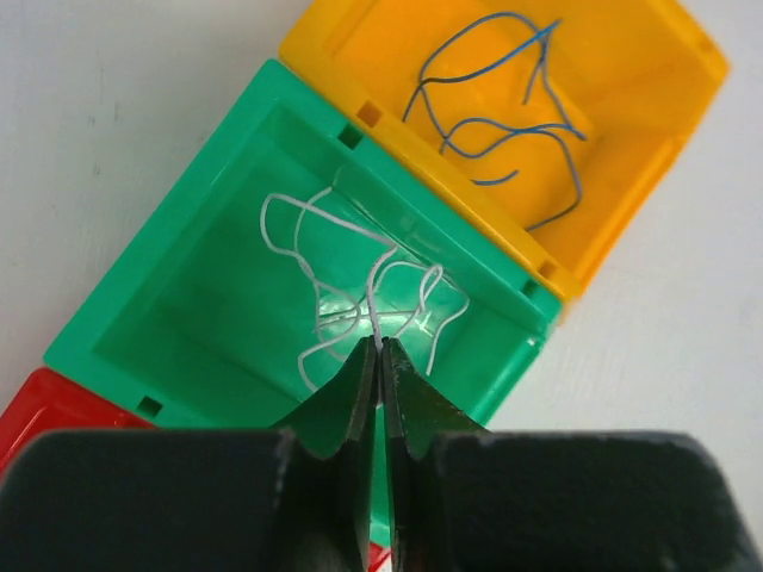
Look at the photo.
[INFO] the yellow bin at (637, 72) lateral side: right
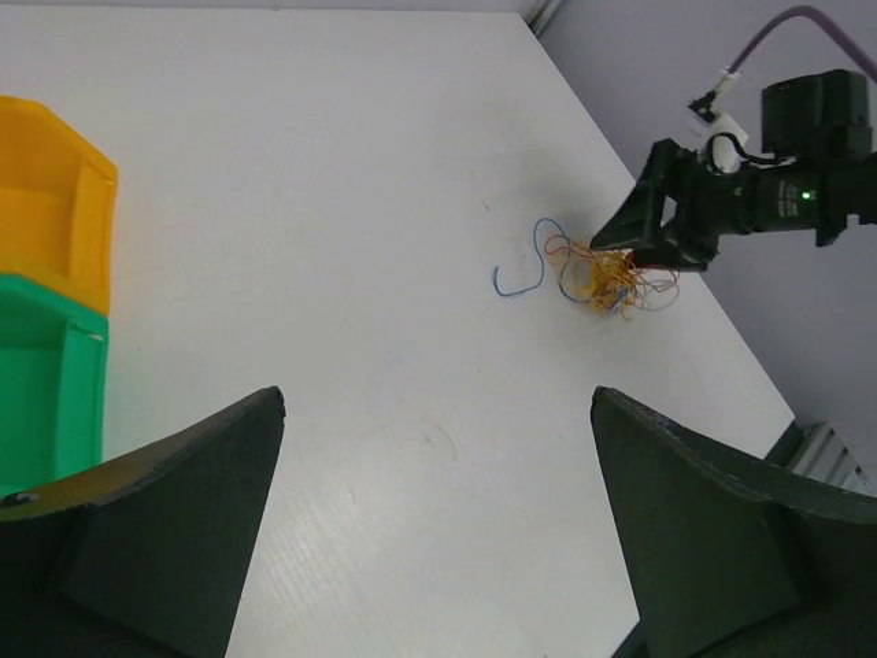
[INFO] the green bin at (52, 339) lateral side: left
